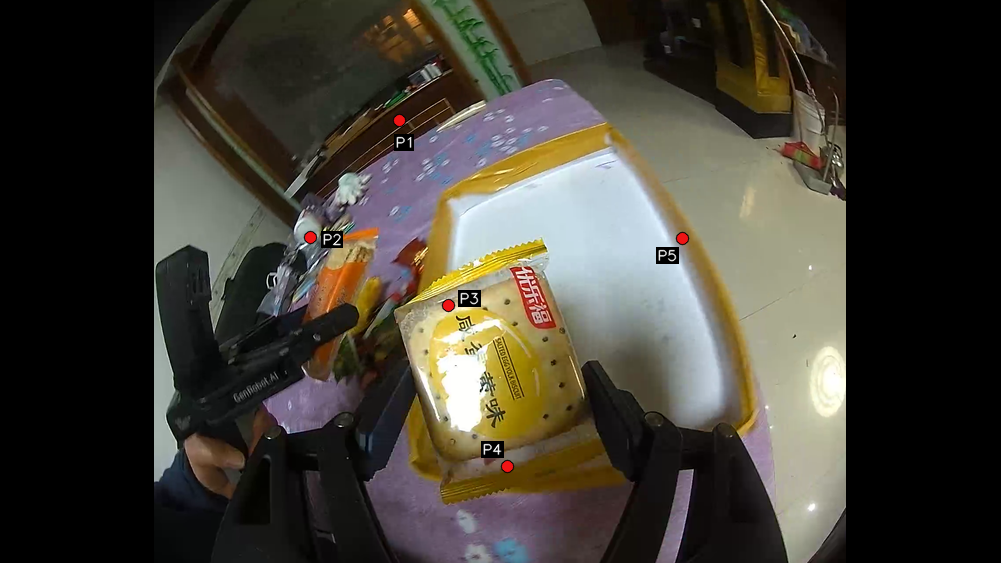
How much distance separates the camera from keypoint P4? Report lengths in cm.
8.9 centimetres.
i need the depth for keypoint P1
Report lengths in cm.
107.0 centimetres.
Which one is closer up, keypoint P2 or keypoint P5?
Keypoint P5.
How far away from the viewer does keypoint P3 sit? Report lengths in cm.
11.1 centimetres.
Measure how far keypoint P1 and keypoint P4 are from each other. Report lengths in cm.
138.2 centimetres.
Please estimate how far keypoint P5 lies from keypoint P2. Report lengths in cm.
79.5 centimetres.
